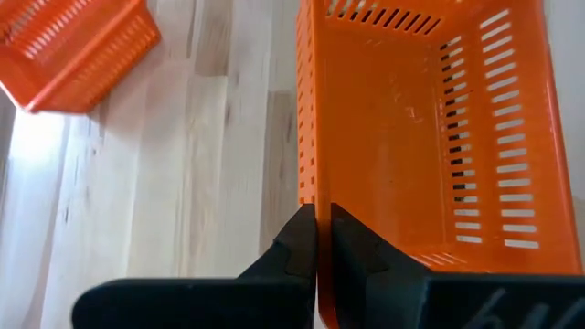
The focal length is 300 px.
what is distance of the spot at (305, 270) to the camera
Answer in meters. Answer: Seen from the camera, the spot at (305, 270) lies at a depth of 0.061 m.
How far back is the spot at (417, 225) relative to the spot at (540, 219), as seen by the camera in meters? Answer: The distance from the camera to the spot at (417, 225) exceeds that to the spot at (540, 219) by 0.034 m.
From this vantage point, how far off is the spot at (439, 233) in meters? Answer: In this image, the depth of the spot at (439, 233) is roughly 0.177 m.
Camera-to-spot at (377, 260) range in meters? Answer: Looking through the camera, the spot at (377, 260) is about 0.065 m away.
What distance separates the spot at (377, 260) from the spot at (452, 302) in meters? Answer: The segment joining the spot at (377, 260) and the spot at (452, 302) has a length of 0.029 m.
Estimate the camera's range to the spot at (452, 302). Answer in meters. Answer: The spot at (452, 302) is at a depth of 0.036 m.
